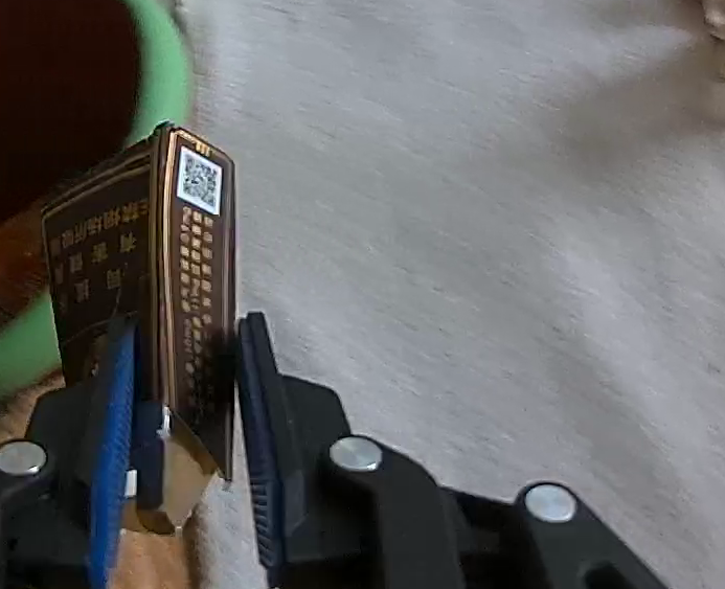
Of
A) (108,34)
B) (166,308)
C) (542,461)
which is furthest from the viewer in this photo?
(108,34)

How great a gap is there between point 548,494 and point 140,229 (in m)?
0.090

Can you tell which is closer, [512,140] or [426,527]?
[426,527]

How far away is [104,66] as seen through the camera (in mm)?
341

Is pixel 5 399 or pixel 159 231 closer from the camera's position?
pixel 159 231

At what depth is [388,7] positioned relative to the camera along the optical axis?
283 mm

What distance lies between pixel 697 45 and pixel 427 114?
14.5 cm

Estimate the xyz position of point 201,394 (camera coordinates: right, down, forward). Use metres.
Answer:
(-0.030, 0.020, 0.121)

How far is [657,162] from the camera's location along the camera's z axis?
25.5cm

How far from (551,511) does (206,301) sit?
0.257ft

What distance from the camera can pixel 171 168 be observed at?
12.2cm

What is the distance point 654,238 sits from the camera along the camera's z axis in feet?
0.812

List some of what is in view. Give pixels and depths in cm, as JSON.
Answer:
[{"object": "dark printed carton", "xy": [151, 270], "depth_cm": 11.8}]

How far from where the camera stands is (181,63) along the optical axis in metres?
0.243

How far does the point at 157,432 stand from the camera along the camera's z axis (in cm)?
10.8

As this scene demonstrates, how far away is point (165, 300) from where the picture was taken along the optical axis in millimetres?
117

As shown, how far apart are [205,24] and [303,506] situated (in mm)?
266

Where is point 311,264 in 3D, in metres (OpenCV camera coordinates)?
(-0.020, -0.012, 0.252)
